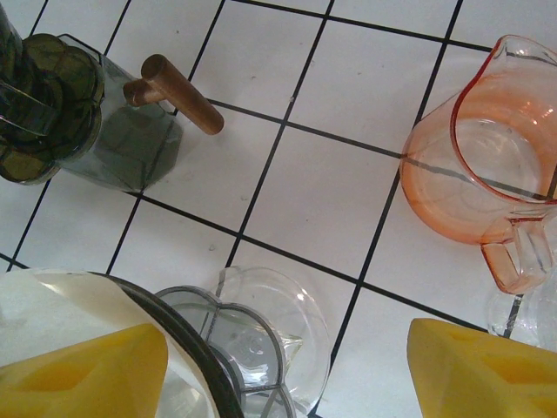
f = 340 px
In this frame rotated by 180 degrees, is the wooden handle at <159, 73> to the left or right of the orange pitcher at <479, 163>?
right
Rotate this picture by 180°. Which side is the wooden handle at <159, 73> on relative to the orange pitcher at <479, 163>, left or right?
right
